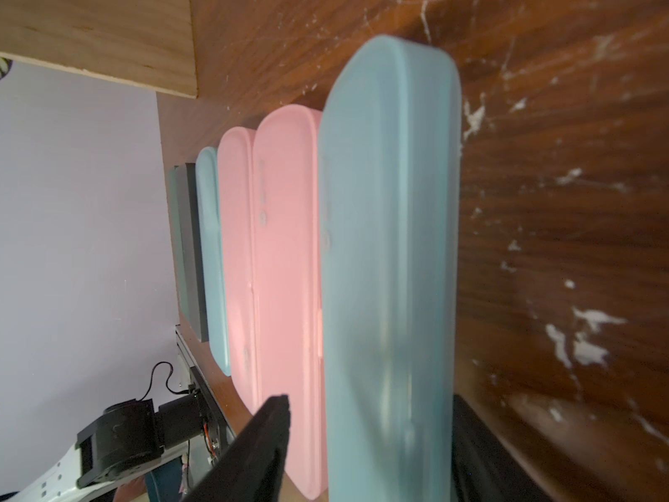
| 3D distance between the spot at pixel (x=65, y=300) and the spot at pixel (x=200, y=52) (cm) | 58.7 |
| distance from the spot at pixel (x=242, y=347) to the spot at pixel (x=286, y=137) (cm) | 16.8 |
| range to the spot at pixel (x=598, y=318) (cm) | 6.7 |
